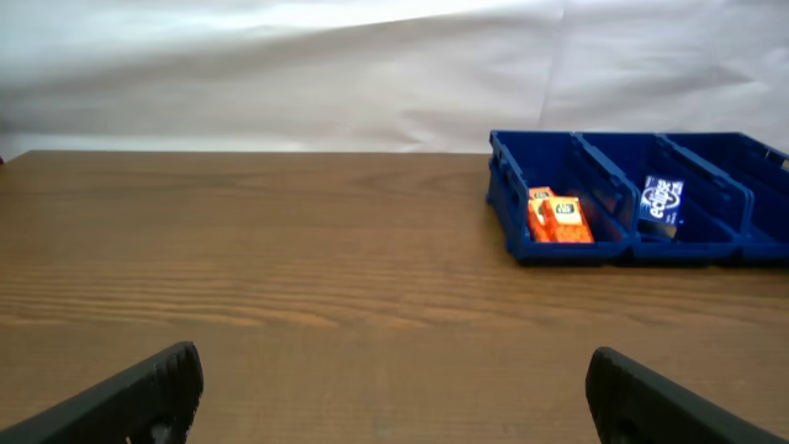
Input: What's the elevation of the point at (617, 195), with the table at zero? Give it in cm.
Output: 6.7 cm.
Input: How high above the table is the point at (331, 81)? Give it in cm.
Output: 10.9 cm.
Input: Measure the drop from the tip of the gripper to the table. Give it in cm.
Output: 16.2 cm.
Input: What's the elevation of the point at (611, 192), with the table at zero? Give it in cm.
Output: 6.4 cm.
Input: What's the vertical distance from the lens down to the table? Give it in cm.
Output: 24.5 cm.
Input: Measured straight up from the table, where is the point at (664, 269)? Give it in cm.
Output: 0.0 cm.
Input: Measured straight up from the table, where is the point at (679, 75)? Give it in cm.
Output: 11.7 cm.
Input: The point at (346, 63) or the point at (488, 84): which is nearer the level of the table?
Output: The point at (488, 84).
